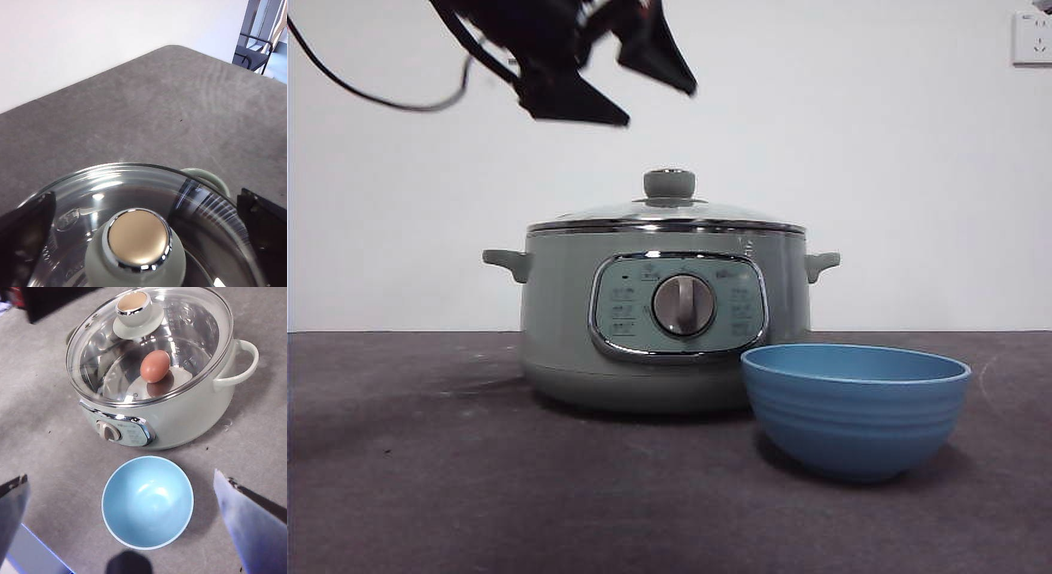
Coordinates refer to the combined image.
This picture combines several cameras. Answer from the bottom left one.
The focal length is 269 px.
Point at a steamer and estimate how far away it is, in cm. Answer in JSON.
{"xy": [192, 419], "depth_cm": 35.9}
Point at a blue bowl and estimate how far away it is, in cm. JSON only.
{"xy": [147, 501], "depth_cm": 39.1}
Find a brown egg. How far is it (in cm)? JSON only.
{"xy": [155, 366], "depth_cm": 41.9}
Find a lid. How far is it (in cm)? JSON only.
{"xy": [192, 328], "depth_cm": 42.6}
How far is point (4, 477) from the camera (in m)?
0.507
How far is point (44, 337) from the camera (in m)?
0.714
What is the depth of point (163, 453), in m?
0.434
